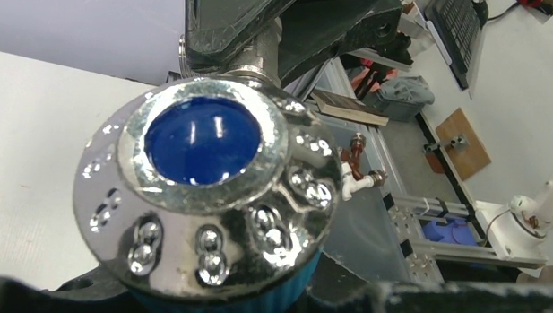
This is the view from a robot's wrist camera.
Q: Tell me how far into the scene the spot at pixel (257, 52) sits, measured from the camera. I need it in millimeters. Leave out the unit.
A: 143
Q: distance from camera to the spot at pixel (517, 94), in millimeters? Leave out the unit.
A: 2458
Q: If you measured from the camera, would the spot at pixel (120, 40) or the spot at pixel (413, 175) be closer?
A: spot at pixel (120, 40)
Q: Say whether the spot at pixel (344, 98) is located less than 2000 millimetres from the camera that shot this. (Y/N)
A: Y
